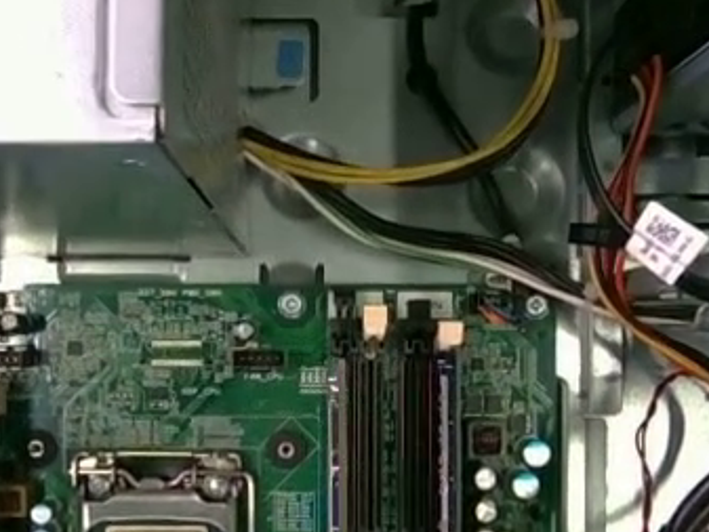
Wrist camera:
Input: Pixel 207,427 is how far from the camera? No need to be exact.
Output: 10 inches.
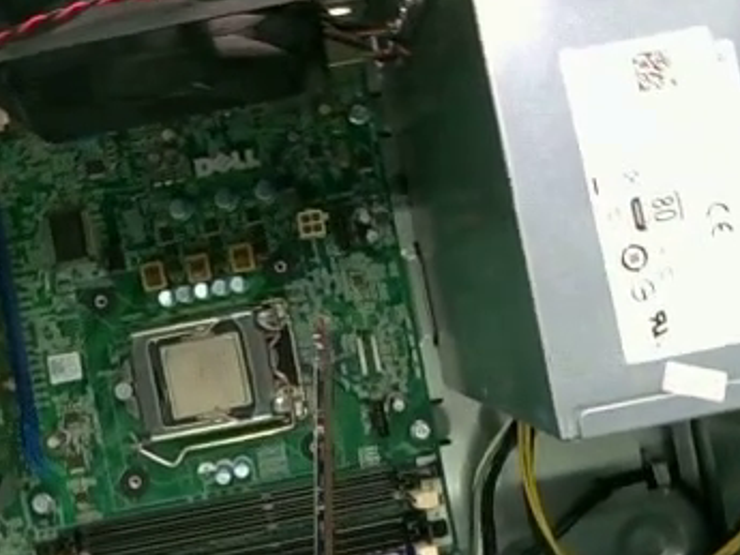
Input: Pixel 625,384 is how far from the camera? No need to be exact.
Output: 8 inches.
